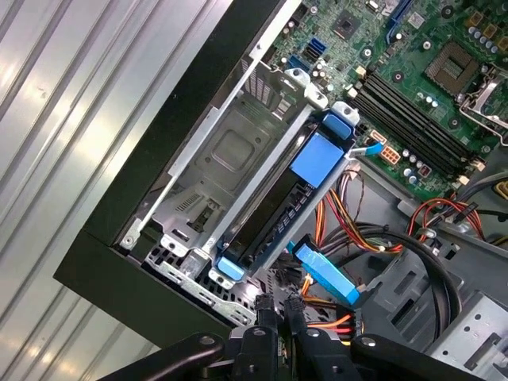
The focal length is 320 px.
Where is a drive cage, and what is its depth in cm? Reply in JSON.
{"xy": [222, 151], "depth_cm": 34.3}
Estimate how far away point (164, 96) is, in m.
0.336
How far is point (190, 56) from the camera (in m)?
0.330
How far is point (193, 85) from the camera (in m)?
0.164
